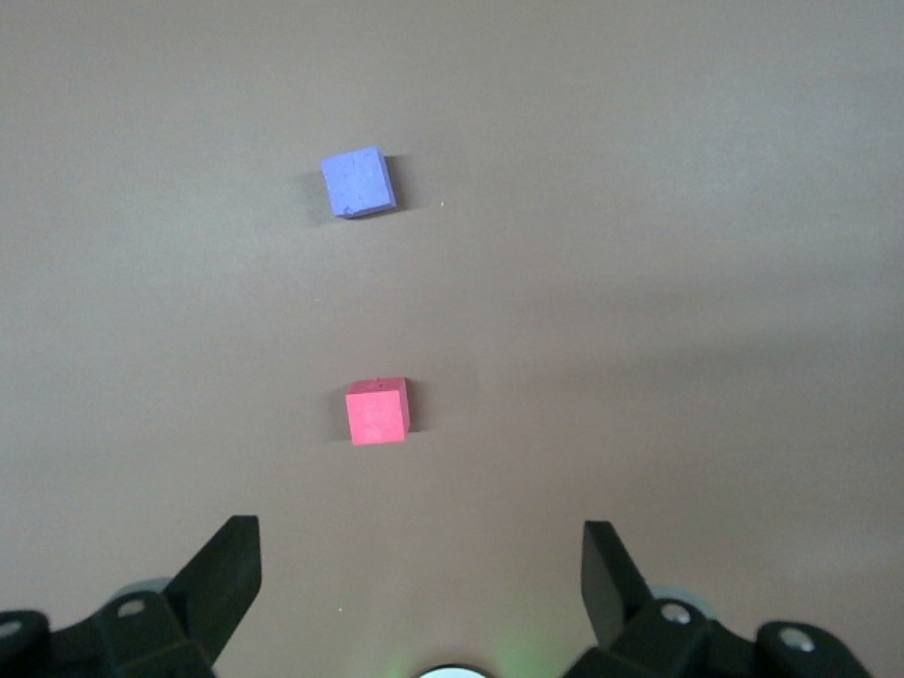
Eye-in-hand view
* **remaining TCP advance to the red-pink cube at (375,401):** 17 in
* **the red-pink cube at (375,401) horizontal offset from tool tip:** 3 in left
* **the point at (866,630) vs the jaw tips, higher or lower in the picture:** lower
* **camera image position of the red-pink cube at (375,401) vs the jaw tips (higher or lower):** higher
